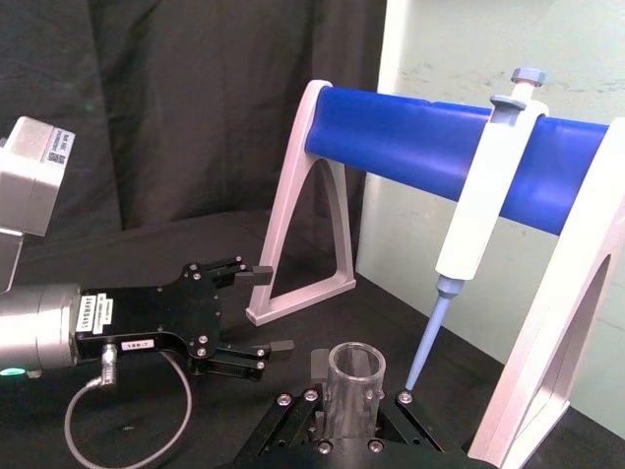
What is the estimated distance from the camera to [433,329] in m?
0.283

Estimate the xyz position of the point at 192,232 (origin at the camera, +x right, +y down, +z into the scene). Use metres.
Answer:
(-0.213, -0.004, 0.688)

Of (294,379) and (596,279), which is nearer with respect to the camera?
(596,279)

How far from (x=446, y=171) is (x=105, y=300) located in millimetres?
271

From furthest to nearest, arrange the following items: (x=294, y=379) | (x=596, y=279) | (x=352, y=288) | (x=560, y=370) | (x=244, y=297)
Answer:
1. (x=352, y=288)
2. (x=244, y=297)
3. (x=294, y=379)
4. (x=560, y=370)
5. (x=596, y=279)

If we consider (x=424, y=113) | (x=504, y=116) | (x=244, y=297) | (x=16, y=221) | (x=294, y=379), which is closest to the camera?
(x=16, y=221)

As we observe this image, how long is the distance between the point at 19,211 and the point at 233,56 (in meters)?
0.563

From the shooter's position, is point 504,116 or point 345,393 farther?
point 504,116

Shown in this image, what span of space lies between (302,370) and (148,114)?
47.7cm

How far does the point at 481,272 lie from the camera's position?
751 mm

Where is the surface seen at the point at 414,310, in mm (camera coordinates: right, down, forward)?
(139, 103, 526)

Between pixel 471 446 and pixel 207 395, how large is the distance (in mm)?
234

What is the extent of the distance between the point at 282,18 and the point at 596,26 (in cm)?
47.5

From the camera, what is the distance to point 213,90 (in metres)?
0.663

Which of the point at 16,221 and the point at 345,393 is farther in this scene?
the point at 16,221

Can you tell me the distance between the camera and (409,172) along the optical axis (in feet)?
1.056

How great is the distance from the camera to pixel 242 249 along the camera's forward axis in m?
0.646

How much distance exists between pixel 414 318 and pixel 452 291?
9.91 inches

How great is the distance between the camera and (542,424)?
0.350m

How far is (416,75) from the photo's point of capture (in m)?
0.778

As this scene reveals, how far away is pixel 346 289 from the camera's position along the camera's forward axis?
1.840 feet

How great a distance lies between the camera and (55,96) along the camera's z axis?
21.67 inches

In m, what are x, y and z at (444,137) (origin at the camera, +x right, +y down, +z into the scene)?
(0.102, -0.075, 0.299)
